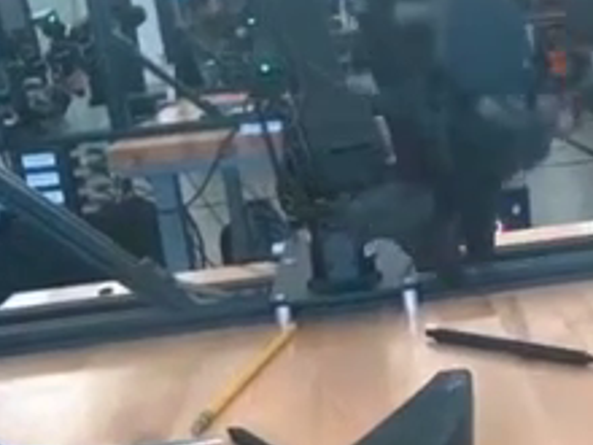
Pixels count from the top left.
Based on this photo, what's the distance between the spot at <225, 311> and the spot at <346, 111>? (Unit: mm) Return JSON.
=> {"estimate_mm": 209}
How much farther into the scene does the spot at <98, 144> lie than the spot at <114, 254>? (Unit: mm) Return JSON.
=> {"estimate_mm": 1617}
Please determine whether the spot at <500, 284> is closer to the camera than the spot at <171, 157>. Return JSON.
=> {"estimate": true}
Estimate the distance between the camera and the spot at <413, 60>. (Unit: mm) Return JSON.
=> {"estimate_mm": 533}
